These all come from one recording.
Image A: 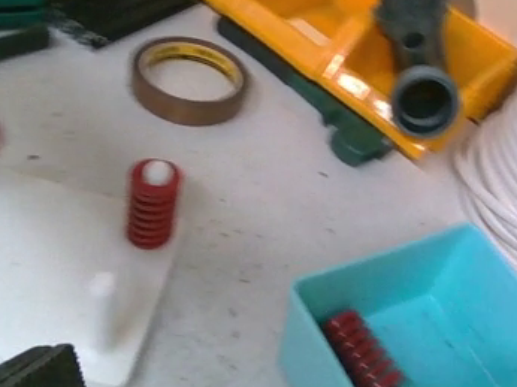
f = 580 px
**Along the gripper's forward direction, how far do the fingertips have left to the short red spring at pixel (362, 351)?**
18.0 cm.

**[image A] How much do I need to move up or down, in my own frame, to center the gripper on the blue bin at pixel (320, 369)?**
Down by 15.1 cm.

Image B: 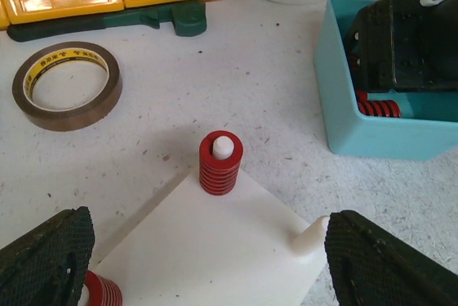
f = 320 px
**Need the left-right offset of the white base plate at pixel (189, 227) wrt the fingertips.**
Left by 1.8 cm.

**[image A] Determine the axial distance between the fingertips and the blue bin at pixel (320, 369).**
14.4 cm.

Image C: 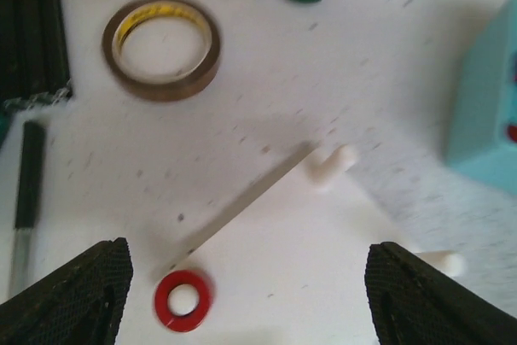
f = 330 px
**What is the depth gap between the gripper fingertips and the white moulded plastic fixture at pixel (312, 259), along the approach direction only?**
10.5 cm.

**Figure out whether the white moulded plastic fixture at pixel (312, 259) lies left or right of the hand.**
Right.

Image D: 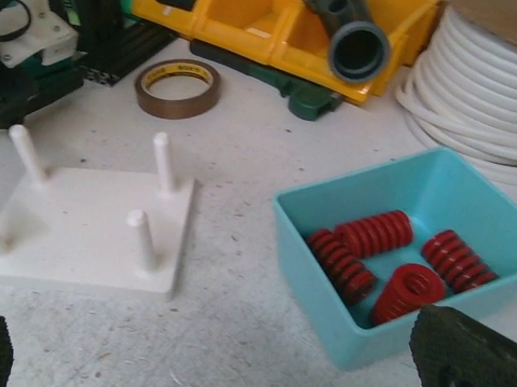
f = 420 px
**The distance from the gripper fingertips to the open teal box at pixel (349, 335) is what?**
15.6 cm.

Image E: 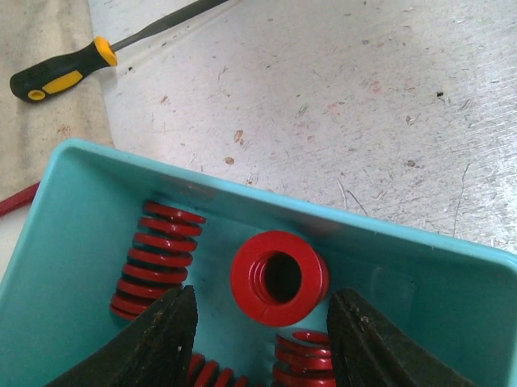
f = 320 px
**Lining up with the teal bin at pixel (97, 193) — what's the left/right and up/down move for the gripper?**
Left by 6.6 cm, then up by 2.0 cm.

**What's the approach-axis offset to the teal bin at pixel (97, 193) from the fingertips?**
3.8 cm.

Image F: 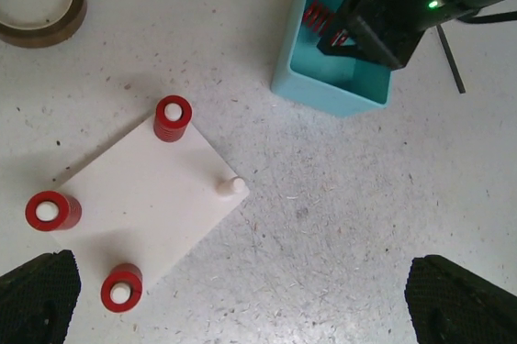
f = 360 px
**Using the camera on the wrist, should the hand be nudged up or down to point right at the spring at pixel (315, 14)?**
Up.

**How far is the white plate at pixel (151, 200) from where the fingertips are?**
25.2 cm.

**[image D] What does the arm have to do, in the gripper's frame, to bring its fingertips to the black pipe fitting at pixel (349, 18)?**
Right by 13.8 cm, then up by 3.7 cm, then forward by 36.9 cm.

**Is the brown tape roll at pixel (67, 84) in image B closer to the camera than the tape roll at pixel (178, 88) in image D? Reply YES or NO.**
YES.

